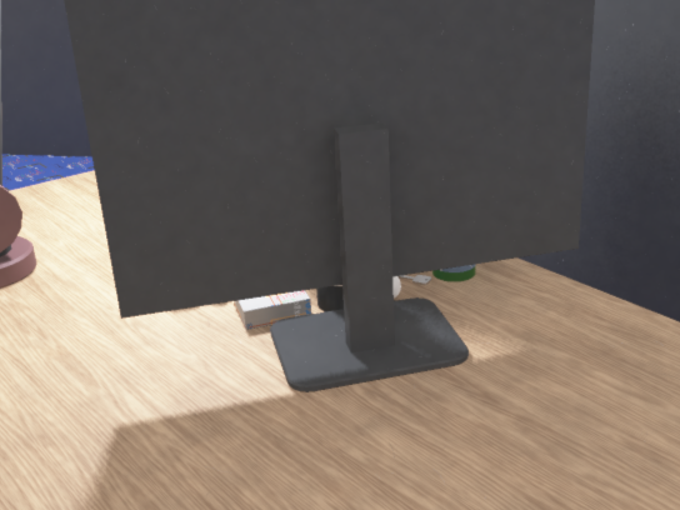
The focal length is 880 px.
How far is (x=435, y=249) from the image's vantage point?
1.055 metres

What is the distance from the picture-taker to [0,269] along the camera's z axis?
4.212 ft

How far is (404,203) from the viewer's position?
102.1 centimetres

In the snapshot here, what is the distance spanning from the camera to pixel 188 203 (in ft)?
3.154

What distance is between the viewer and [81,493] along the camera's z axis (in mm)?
860

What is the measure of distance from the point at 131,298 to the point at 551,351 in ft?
1.618

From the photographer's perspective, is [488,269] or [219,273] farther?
[488,269]

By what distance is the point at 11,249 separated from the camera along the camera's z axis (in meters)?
1.336

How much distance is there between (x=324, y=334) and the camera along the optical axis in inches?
43.22

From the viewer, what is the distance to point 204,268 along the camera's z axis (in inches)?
39.17

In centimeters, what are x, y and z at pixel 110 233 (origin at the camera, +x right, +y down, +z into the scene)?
(-24.4, -2.3, 95.4)

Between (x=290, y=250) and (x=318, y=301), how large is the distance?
0.188 meters

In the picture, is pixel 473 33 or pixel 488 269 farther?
pixel 488 269

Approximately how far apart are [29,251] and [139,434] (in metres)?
0.498

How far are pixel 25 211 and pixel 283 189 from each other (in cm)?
77.4

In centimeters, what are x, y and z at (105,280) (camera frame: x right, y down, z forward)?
(-34.0, 3.7, 130.1)
